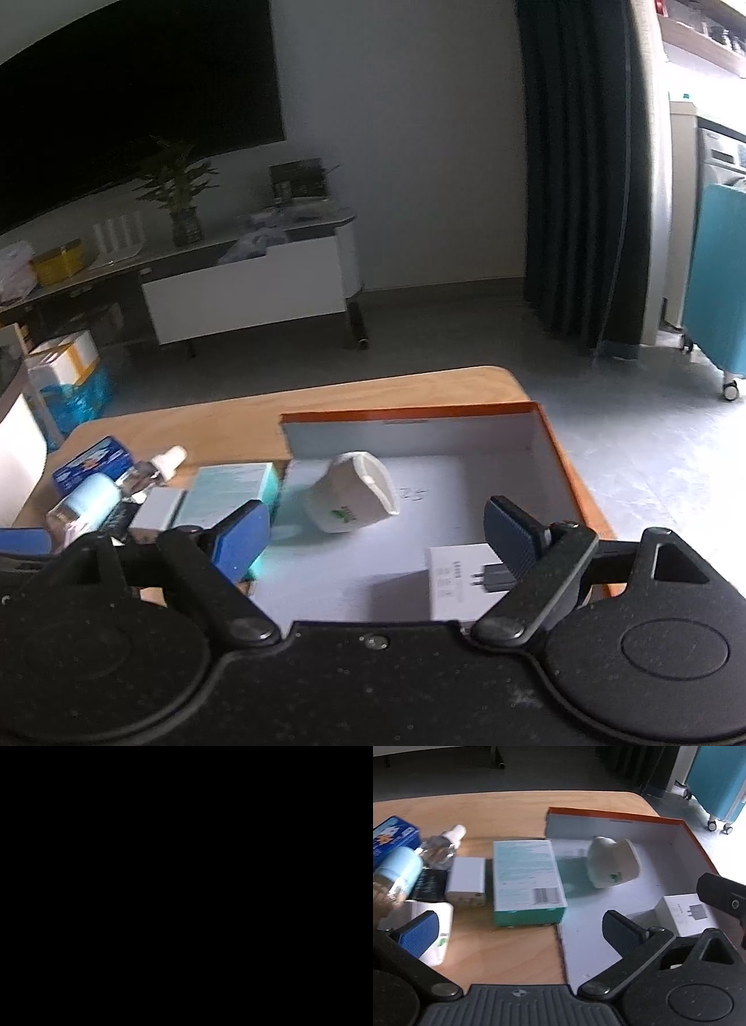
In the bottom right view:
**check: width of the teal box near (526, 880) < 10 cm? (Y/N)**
Y

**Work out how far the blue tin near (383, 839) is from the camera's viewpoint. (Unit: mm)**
277 mm

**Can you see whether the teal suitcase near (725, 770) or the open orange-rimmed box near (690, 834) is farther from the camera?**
The teal suitcase

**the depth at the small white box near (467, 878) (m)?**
0.258 m

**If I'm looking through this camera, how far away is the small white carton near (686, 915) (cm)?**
23.9 cm

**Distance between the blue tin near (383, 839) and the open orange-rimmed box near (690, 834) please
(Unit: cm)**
41.9 cm

